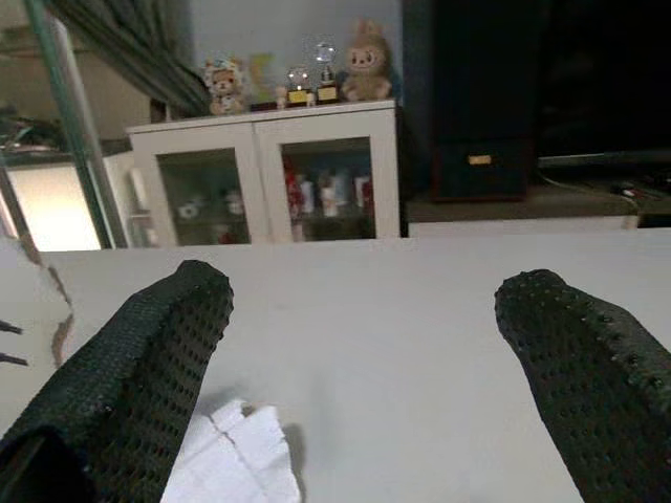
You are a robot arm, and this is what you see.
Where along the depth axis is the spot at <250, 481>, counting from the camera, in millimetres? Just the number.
249
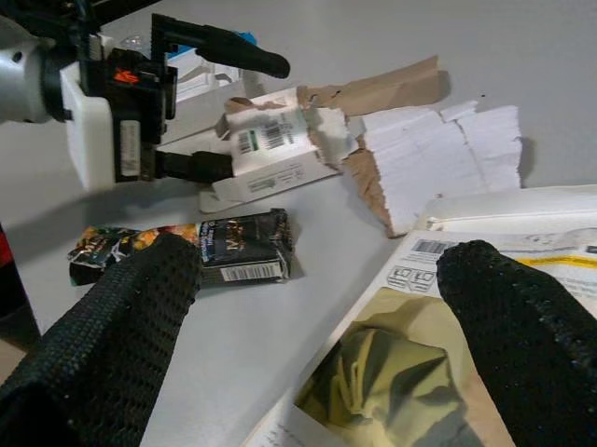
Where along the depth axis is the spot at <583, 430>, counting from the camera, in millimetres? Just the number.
57
